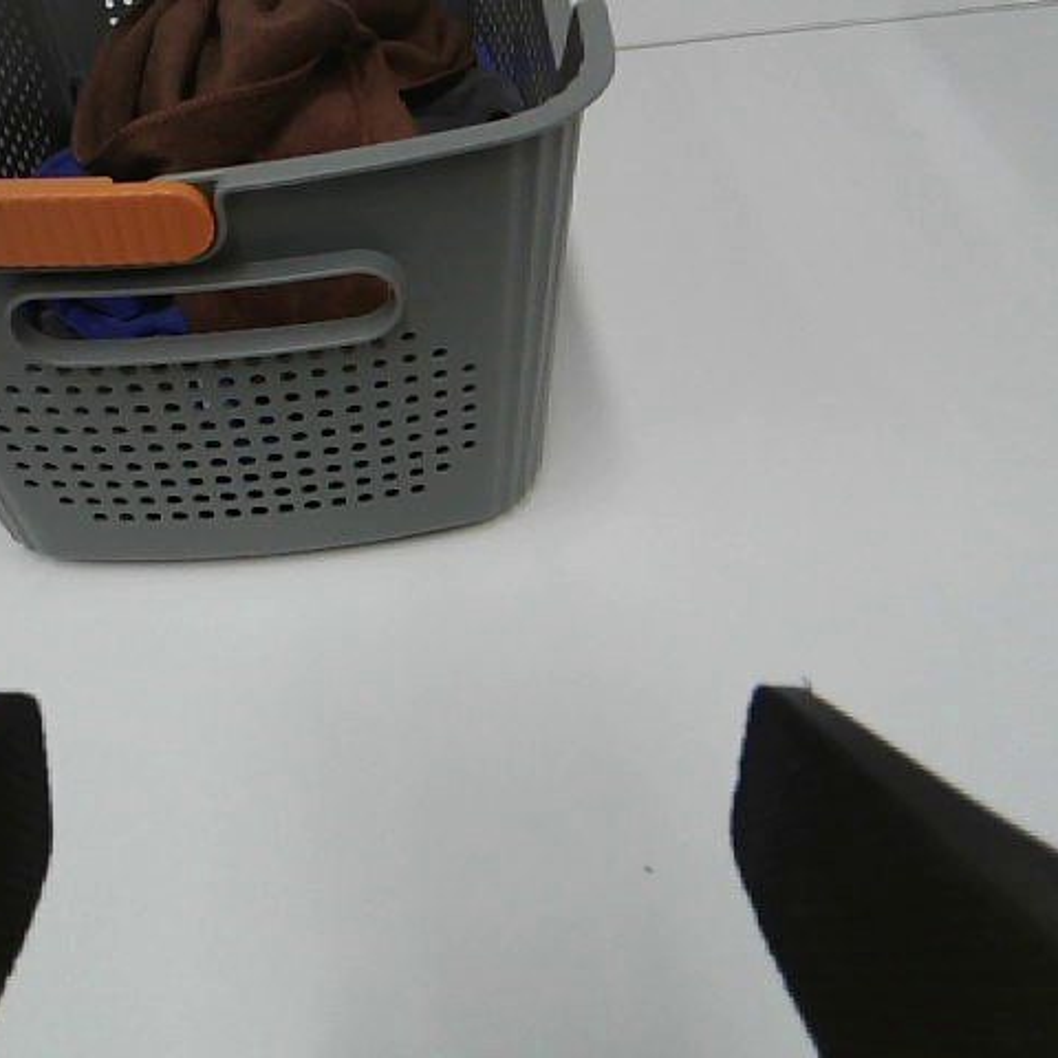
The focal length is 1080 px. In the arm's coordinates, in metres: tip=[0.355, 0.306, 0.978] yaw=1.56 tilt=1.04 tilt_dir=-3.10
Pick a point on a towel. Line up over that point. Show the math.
Towel: at (263, 80)
Where the gripper would land: below the image
Gap right in the image ≈ -0.055 m
Gap up in the image ≈ 0.328 m
Image right, in the arm's axes = (cos(yaw), sin(yaw)) = (cos(1.56), sin(1.56)) = (0.011, 1.000)
Image up, in the arm's axes = (-sin(yaw), cos(yaw)) = (-1.000, 0.011)
Move = gap right · image right + gap up · image up = -0.055 · (0.011, 1.000) + 0.328 · (-1.000, 0.011) = (-0.329, -0.051) m
Target = tip + move = (0.355, 0.306) + (-0.329, -0.051) = (0.026, 0.255) m
Length of the move = √((-0.329)² + (-0.051)²) = 0.333 m
Lined up to begin with (within 0.02 m)? 0.333 ≥ 0.02, so no
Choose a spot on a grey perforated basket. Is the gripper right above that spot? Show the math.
Grey perforated basket: at (263, 441)
Where the gripper would land: below the image
Gap right in the image ≈ -0.055 m
Gap up in the image ≈ 0.204 m
Image right, in the arm's axes = (cos(yaw), sin(yaw)) = (cos(1.56), sin(1.56)) = (0.011, 1.000)
Image up, in the arm's axes = (-sin(yaw), cos(yaw)) = (-1.000, 0.011)
Move = gap right · image right + gap up · image up = -0.055 · (0.011, 1.000) + 0.204 · (-1.000, 0.011) = (-0.205, -0.053) m
Target = tip + move = (0.355, 0.306) + (-0.205, -0.053) = (0.150, 0.253) m
Length of the move = √((-0.205)² + (-0.053)²) = 0.212 m
Lined up (within 0.02 m)? 0.212 ≥ 0.02, so no
